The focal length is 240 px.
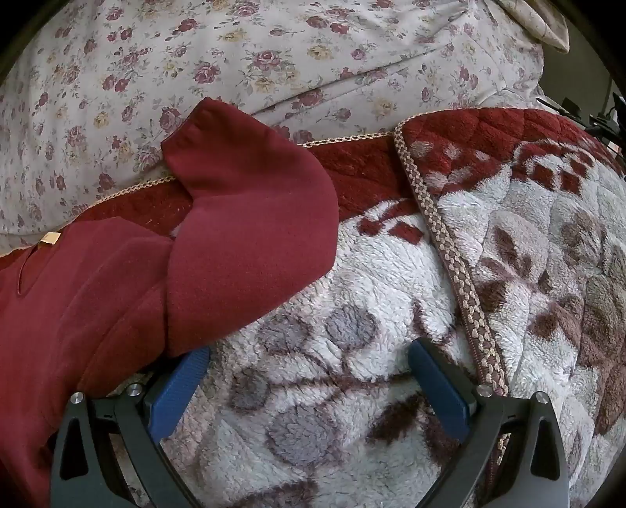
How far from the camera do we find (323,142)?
223 mm

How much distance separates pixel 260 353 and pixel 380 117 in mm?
251

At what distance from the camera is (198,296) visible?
0.081 m

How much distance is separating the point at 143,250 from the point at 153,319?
0.038 meters

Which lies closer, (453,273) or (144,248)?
(144,248)

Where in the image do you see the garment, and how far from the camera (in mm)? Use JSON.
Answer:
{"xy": [243, 242], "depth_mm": 100}

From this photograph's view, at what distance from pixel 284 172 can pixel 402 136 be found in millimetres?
128

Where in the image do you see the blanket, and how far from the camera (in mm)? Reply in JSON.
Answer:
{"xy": [333, 351], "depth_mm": 102}

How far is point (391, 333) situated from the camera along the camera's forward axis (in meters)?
0.108

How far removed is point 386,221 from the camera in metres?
0.165

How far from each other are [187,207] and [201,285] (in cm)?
14.2

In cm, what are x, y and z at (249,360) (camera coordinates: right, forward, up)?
(-2.7, 10.0, -4.1)

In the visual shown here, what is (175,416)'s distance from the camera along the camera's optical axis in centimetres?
6.7

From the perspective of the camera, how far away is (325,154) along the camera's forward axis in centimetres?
21.8

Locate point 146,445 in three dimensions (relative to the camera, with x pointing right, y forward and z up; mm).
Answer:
(-44, 40, -47)

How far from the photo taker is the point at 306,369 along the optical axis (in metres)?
0.096

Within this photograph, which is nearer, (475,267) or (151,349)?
(151,349)

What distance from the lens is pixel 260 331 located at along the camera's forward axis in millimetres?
110

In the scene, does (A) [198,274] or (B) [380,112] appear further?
(B) [380,112]
